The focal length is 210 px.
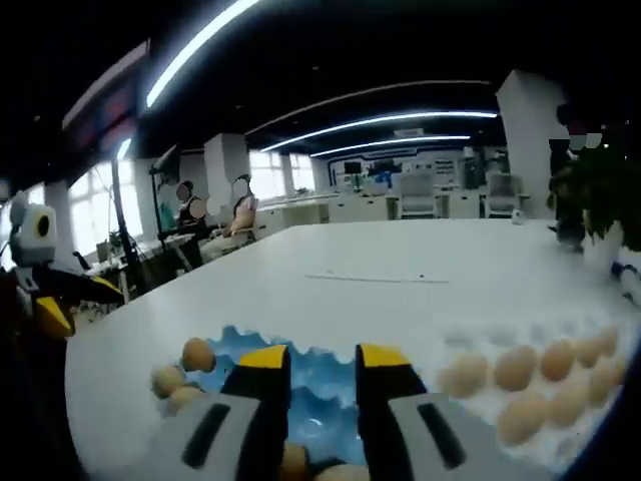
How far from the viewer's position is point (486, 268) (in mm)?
210

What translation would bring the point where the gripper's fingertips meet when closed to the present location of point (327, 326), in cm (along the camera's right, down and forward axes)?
(-0.8, 2.1, 6.7)

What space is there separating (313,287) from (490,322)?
0.21 m

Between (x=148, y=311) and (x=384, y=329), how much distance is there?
37.3 cm

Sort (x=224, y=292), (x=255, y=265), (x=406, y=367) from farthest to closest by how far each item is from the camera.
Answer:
1. (x=255, y=265)
2. (x=224, y=292)
3. (x=406, y=367)

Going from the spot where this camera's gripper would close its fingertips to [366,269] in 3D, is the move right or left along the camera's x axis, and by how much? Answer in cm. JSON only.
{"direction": "right", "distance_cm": 4.6}

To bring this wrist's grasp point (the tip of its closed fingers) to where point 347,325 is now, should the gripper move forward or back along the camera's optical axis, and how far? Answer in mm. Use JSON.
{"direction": "forward", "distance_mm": 63}

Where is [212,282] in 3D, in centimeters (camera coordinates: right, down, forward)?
(-18.9, 5.8, 32.2)

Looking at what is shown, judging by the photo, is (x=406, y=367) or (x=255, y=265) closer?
(x=406, y=367)

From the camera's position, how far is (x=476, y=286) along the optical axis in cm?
18.9

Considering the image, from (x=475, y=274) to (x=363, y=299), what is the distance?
0.476 feet

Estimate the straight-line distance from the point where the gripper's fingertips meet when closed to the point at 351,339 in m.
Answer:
0.05

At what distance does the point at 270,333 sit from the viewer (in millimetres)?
197

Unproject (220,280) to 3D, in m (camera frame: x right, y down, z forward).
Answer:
(-0.173, 0.054, 0.324)

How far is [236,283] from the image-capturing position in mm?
307

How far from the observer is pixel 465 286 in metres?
0.20

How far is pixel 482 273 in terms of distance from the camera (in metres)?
0.20

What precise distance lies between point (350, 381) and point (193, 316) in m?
0.23

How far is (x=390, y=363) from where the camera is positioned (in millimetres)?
75

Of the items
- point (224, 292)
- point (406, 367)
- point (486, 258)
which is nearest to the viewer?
point (406, 367)

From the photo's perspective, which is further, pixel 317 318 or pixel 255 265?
pixel 255 265

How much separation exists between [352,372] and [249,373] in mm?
75

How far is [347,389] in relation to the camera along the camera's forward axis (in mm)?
110

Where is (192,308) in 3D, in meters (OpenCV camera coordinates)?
(-0.192, 0.088, 0.258)

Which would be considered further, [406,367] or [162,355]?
[162,355]

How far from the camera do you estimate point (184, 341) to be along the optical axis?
194 millimetres

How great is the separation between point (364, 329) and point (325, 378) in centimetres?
7.2
